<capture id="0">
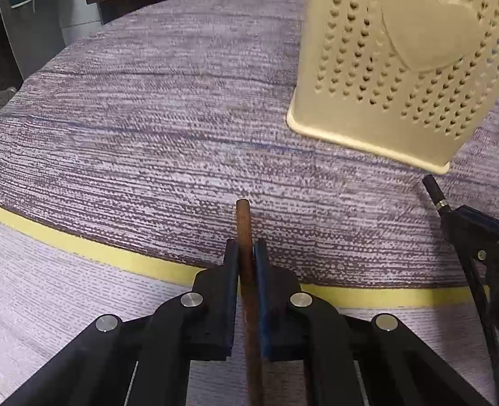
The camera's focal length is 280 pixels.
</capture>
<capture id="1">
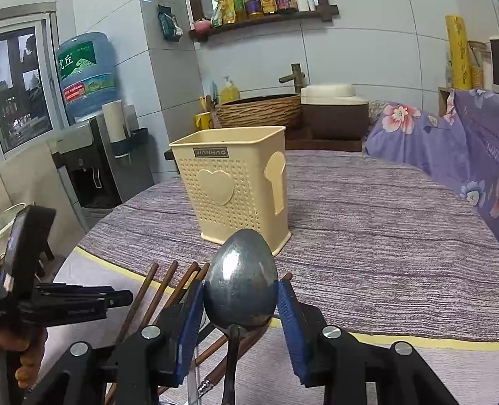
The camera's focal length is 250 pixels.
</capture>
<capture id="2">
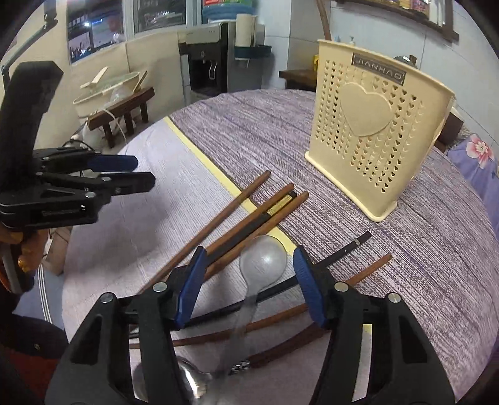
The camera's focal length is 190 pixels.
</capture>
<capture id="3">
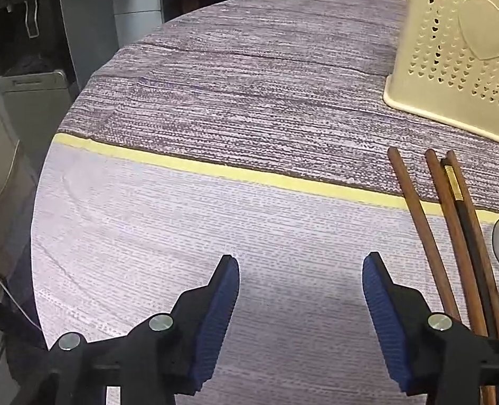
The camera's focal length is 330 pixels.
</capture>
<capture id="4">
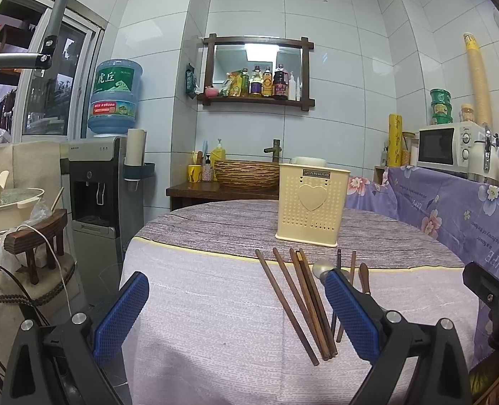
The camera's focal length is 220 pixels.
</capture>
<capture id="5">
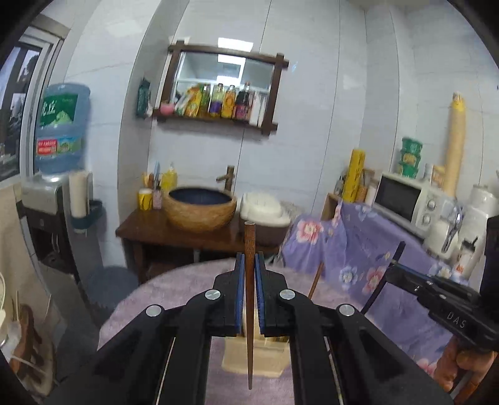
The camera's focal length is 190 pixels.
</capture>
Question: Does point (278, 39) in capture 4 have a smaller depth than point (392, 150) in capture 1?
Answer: No

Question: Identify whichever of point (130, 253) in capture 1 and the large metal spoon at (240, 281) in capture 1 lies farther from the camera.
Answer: Point (130, 253) in capture 1

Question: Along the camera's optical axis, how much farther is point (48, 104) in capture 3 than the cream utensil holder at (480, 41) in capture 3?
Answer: 58.1 cm

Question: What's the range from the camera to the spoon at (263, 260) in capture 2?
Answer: 15.1 cm

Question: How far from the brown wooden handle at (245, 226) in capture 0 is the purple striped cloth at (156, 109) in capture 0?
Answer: 12.4 cm

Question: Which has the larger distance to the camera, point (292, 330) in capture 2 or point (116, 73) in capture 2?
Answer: Point (116, 73) in capture 2

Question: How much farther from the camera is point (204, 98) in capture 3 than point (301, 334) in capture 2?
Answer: 15.9 cm

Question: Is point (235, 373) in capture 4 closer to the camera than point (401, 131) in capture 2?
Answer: No

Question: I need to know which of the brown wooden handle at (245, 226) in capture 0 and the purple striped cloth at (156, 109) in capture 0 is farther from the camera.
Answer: The purple striped cloth

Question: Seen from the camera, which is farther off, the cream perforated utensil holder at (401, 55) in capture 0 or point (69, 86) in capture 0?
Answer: Point (69, 86) in capture 0

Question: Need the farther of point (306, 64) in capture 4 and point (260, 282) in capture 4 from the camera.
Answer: Point (306, 64) in capture 4

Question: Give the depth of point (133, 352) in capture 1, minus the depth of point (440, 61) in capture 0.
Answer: -4.7 cm

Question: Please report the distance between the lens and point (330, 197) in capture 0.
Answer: 15.8 cm

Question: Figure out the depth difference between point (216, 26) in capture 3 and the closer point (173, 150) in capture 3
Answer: 14.7 cm

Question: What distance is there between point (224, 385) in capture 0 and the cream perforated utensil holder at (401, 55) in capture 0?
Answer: 18.3 cm

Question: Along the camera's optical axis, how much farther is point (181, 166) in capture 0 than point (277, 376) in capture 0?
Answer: 6.0 cm

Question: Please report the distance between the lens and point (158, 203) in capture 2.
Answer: 19.1 cm

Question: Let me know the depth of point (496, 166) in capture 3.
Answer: 20.4 cm

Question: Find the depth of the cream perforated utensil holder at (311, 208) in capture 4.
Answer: 41.9 cm

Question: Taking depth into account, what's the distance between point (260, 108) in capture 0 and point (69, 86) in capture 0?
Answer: 19.4 cm

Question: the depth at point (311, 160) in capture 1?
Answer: 60.8 cm

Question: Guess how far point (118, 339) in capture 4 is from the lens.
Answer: 6.3 cm

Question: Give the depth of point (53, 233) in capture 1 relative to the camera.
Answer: 91.1 cm

